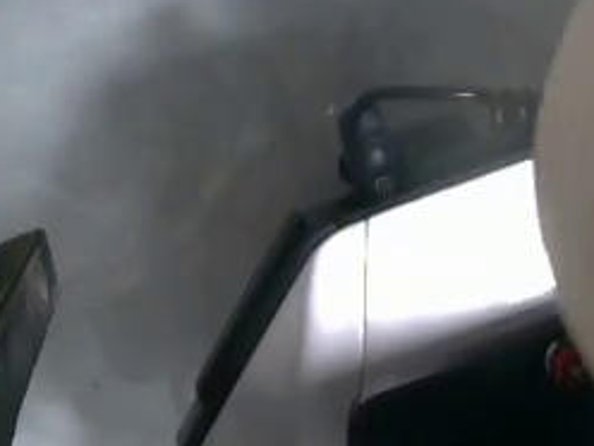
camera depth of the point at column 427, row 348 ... 0.425 m
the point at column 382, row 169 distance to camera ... 0.439 m
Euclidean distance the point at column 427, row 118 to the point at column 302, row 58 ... 0.199 m
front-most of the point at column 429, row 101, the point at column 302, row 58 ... the point at column 429, row 101
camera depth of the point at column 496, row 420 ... 0.446 m
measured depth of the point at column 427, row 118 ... 0.436 m
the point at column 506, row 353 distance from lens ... 0.435 m
